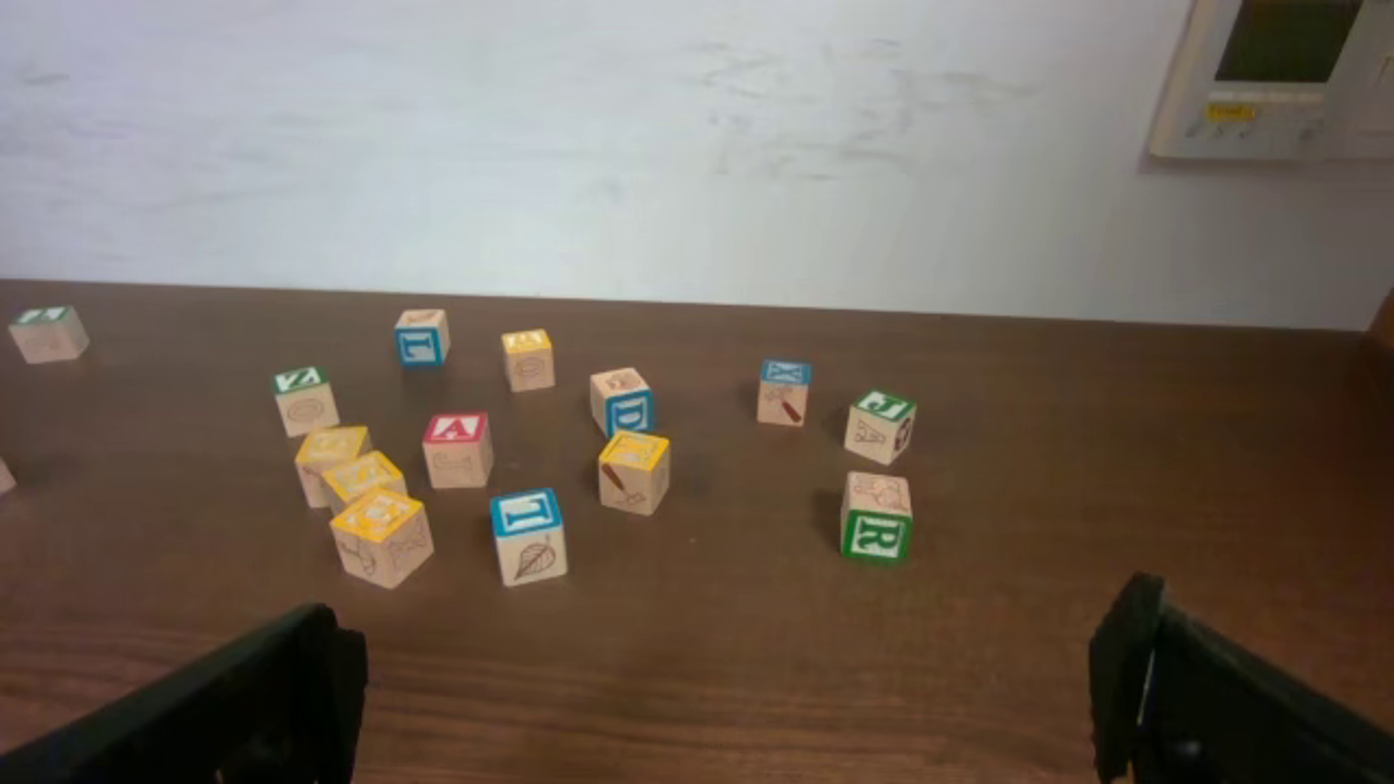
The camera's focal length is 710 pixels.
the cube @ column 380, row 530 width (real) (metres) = 0.047
